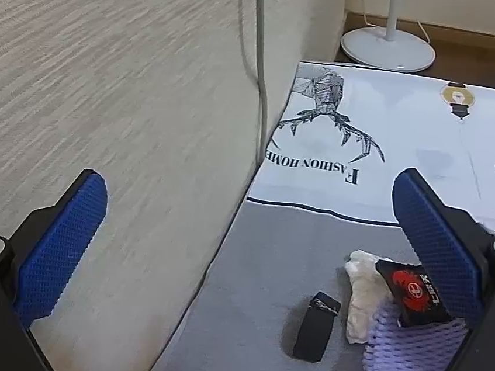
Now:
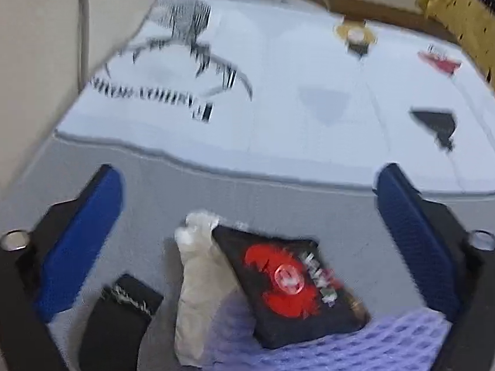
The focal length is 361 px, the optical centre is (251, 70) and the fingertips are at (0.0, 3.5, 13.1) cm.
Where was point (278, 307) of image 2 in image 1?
[410, 305]
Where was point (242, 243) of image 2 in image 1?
[391, 269]
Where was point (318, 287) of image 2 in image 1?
[430, 294]
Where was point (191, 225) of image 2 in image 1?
[355, 259]
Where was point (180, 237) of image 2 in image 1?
[349, 267]
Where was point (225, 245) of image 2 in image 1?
[382, 271]
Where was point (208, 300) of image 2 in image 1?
[369, 304]
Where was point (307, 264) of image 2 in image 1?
[424, 280]
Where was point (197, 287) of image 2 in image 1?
[362, 297]
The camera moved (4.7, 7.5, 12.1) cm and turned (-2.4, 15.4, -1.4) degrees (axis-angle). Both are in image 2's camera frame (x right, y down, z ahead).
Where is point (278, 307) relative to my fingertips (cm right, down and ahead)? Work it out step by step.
Match in image 1: (410, 305)
Lens distortion: too large to triangulate
Depth ≈ 13.9 cm
Right of the camera ≈ 1.2 cm
Down from the camera ≈ 10.8 cm
From the fingertips = (right, down, depth) − fingertips = (1.2, 10.8, 13.9) − (0.0, 3.5, 13.1) = (1.2, 7.3, 0.8) cm
Would closing now pinch that exact spot? no
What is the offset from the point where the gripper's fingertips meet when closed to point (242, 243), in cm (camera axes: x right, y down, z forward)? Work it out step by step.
Match in image 1: (391, 269)
Lens distortion: too large to triangulate
Depth ≈ 16.5 cm
Right of the camera ≈ -0.5 cm
Down from the camera ≈ 8.6 cm
From the fingertips = (right, down, depth) − fingertips = (-0.5, 8.6, 16.5) − (0.0, 3.5, 13.1) = (-0.5, 5.1, 3.4) cm
Would closing now pinch that exact spot? no
